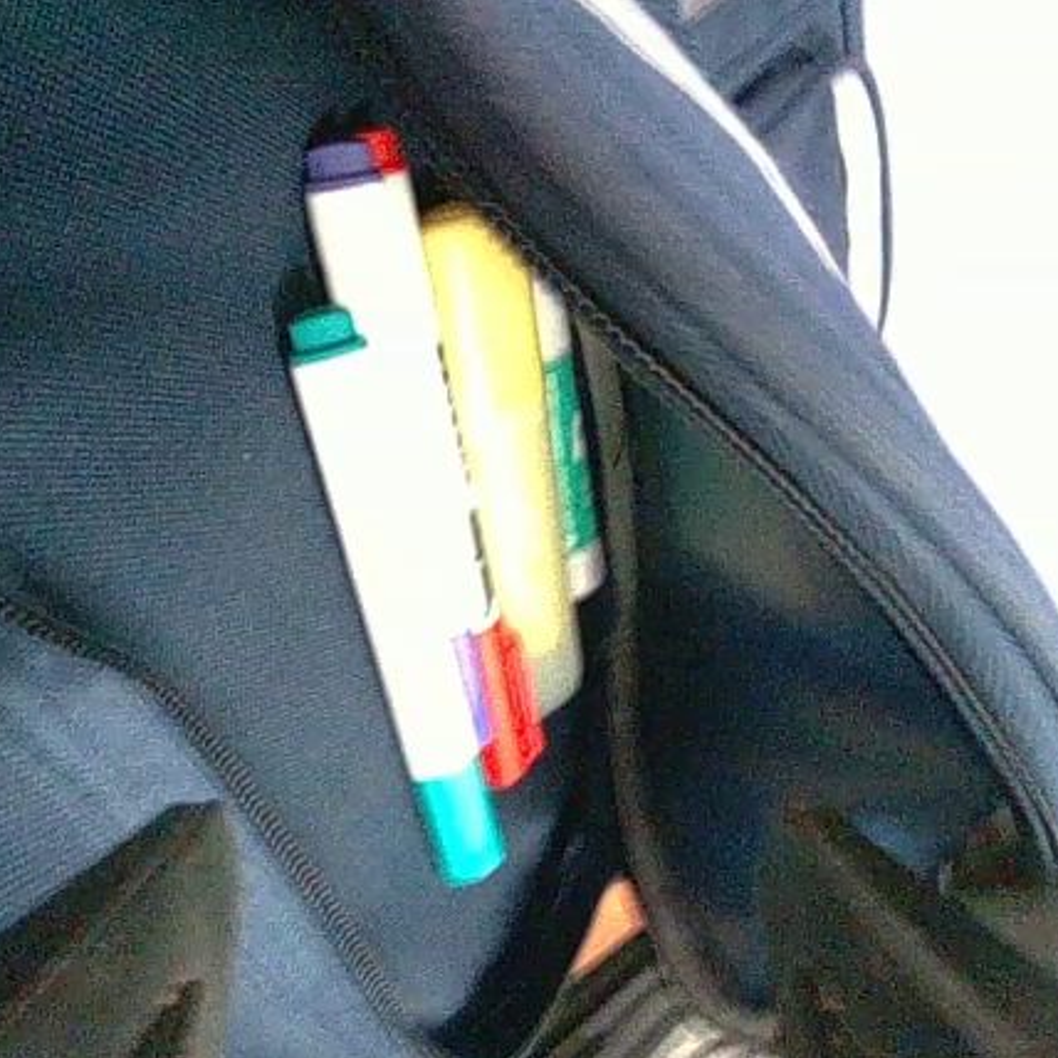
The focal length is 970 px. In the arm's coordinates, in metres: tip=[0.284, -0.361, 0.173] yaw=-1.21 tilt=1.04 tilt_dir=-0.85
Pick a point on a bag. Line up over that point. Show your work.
Bag: at (33, 594)
Spot straight below the gripper: (91, 738)
Error right in the picture ≈ -0.007 m
Error up in the picture ≈ 0.021 m
Picture right, in the arm's axes = (cos(yaw), sin(yaw)) = (cos(-1.21), sin(-1.21)) = (0.353, -0.936)
Picture up, in the arm's axes = (-sin(yaw), cos(yaw)) = (0.936, 0.353)
Move = error right * picture right + error up * picture up = -0.007 * (0.353, -0.936) + 0.021 * (0.936, 0.353) = (0.017, 0.014) m
Target = tip + move = (0.284, -0.361) + (0.017, 0.014) = (0.301, -0.347) m
Distance to move = sqrt(0.017^2 + 0.014^2) = 0.022 m
Lined up before moving (within 0.02 m)? 0.022 >= 0.02, so no
